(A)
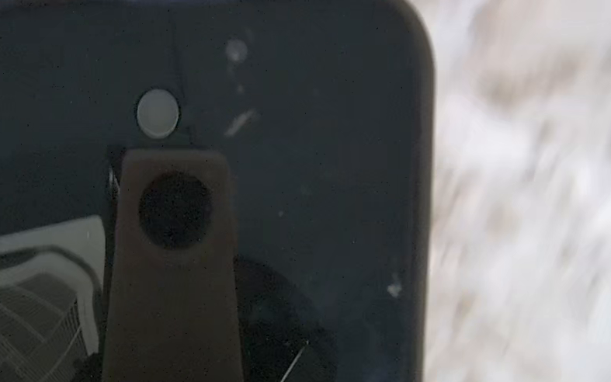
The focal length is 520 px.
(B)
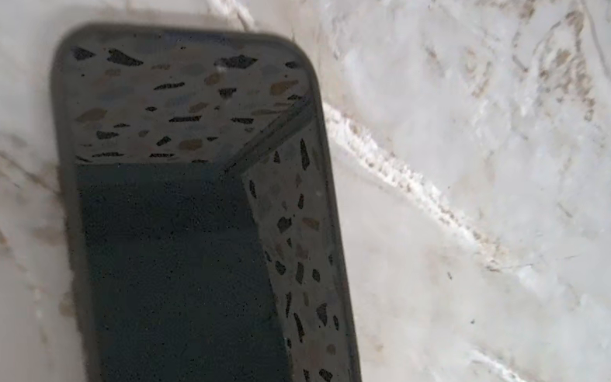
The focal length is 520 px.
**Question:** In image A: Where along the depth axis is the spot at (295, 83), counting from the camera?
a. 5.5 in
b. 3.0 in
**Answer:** b. 3.0 in

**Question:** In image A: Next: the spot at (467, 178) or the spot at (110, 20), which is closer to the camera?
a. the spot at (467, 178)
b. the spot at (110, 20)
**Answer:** b. the spot at (110, 20)

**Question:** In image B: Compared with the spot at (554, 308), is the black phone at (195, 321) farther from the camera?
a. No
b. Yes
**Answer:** a. No

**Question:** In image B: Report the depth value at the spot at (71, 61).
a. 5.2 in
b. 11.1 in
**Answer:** a. 5.2 in

